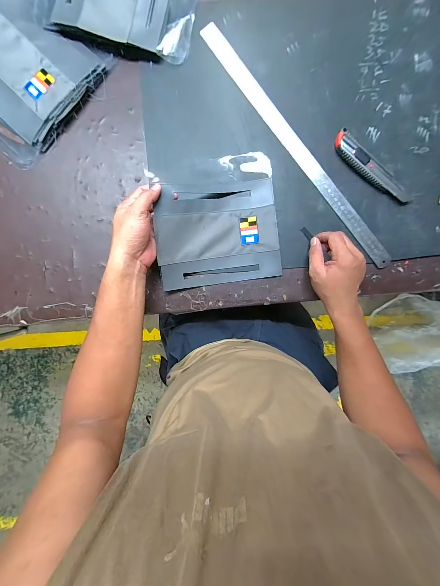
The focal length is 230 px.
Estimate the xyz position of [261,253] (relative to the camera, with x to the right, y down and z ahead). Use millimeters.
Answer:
(77, -72, 426)

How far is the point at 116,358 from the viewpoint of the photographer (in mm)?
343

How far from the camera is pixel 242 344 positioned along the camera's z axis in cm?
45.0

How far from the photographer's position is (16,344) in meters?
1.15

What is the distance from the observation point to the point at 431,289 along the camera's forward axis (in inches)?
17.10

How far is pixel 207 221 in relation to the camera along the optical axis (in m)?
0.42

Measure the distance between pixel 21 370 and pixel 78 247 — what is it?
1227 mm

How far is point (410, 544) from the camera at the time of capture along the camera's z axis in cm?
18.2

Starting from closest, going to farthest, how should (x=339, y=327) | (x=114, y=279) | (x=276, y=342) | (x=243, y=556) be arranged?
(x=243, y=556) < (x=114, y=279) < (x=339, y=327) < (x=276, y=342)

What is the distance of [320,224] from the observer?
42.5cm

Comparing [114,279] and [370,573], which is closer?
[370,573]

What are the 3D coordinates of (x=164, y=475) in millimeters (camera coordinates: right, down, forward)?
(-53, 176, 223)

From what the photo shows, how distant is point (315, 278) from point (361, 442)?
0.24m

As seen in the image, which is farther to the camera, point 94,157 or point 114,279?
point 94,157

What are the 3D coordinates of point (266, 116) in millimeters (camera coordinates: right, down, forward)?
(83, -316, 416)

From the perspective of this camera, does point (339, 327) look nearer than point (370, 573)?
No

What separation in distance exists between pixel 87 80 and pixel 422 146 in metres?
0.60

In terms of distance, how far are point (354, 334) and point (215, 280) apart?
252 millimetres

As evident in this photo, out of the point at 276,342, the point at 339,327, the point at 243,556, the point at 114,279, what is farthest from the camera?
the point at 276,342

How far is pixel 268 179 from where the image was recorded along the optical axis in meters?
0.42

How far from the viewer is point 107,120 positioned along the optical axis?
0.42 m

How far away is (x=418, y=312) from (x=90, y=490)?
1.47 m

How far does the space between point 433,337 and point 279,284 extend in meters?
1.26
